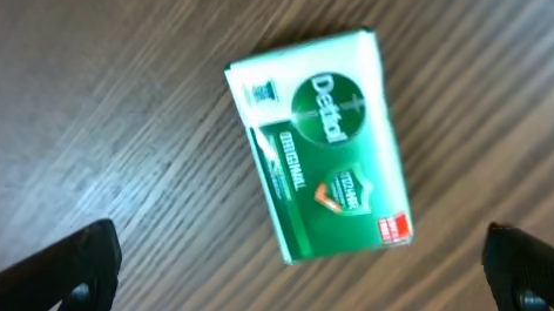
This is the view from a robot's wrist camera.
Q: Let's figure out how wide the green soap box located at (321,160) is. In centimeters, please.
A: 5.5 cm
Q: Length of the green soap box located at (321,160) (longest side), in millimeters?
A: 85 mm
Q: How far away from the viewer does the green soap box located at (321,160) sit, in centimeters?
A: 14.6 cm
